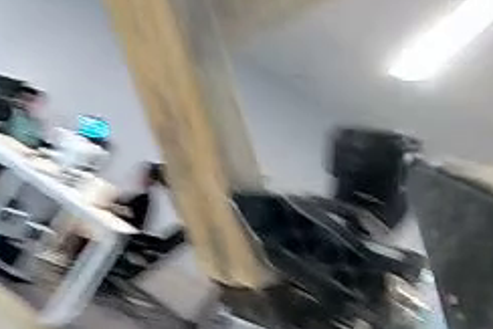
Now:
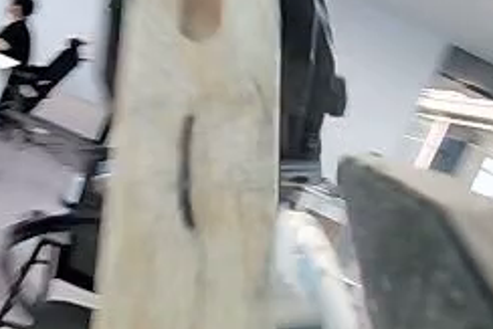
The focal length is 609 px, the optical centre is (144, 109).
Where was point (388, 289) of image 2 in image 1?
on the gripper
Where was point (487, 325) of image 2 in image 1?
on the gripper
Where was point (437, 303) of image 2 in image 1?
on the gripper
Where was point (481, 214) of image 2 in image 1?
on the gripper
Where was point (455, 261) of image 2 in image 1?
on the gripper
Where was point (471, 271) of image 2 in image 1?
on the gripper
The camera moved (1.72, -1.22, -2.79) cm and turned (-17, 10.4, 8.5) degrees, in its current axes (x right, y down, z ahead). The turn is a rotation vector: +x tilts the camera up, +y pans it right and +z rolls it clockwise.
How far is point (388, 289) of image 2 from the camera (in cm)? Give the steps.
Same point in image 1: it moves with the camera, so can't triangulate
Depth by eye ~ 8.1 cm
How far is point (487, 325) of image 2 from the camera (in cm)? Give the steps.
Same point in image 1: it moves with the camera, so can't triangulate
Depth by eye ~ 5.9 cm
